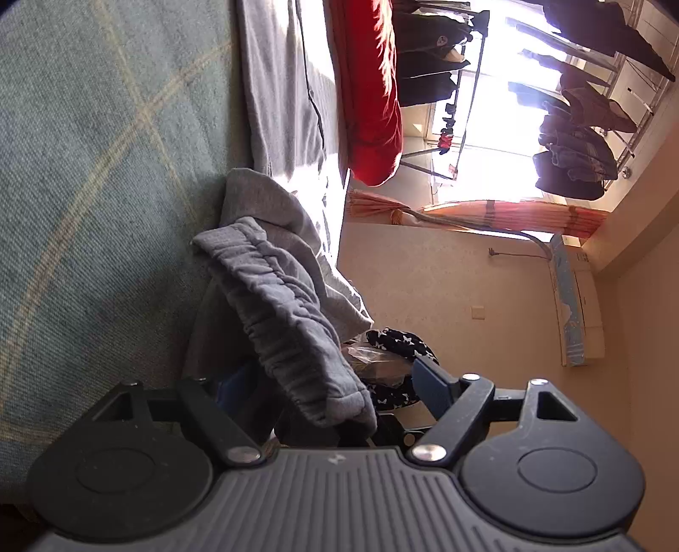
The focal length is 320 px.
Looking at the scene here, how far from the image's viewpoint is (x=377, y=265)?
2006 millimetres

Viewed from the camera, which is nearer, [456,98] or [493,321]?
[493,321]

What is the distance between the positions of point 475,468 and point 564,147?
228.0 cm

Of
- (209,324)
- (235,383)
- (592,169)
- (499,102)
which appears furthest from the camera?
(499,102)

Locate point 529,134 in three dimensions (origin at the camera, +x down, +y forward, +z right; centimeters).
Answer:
(-146.5, 236.4, 185.8)

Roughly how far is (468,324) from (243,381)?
6.185ft

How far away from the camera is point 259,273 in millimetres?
125

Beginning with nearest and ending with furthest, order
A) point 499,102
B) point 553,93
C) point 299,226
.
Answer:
1. point 299,226
2. point 553,93
3. point 499,102

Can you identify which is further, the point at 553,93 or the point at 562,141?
the point at 553,93

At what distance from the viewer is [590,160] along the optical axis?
146.6 centimetres

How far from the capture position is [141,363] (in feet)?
0.408

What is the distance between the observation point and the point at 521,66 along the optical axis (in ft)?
5.755

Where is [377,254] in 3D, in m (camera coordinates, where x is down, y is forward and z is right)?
(-0.219, 2.048, 0.270)

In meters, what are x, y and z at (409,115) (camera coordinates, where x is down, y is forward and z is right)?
(-1.534, 2.477, 0.653)

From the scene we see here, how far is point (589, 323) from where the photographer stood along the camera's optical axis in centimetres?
159.4

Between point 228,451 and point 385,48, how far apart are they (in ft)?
2.898

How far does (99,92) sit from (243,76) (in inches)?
5.56

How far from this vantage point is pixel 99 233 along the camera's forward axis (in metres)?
0.093

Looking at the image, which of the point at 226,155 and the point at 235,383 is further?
the point at 226,155

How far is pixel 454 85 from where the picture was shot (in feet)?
6.270

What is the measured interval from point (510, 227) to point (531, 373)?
101.9cm

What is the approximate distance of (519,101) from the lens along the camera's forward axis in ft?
5.571

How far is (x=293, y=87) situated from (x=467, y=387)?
0.335m
